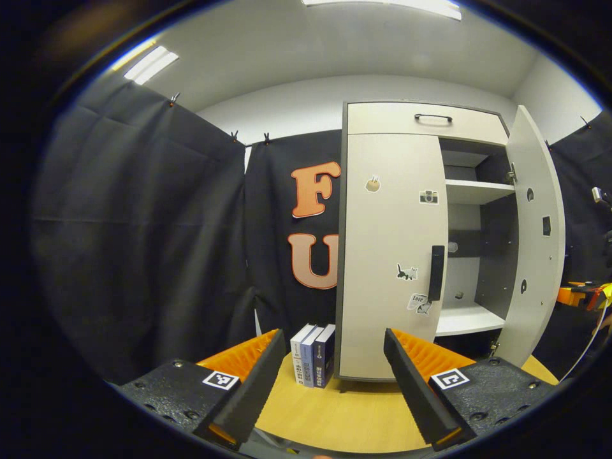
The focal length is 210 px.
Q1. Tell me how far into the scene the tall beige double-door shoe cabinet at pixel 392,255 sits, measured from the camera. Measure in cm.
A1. 44.7 centimeters

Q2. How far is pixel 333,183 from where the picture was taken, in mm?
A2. 1011 millimeters

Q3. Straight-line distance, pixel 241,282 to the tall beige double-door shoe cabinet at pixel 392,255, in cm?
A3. 87.5 centimeters

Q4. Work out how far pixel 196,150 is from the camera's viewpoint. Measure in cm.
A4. 78.7 centimeters

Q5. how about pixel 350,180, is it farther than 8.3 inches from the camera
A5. Yes

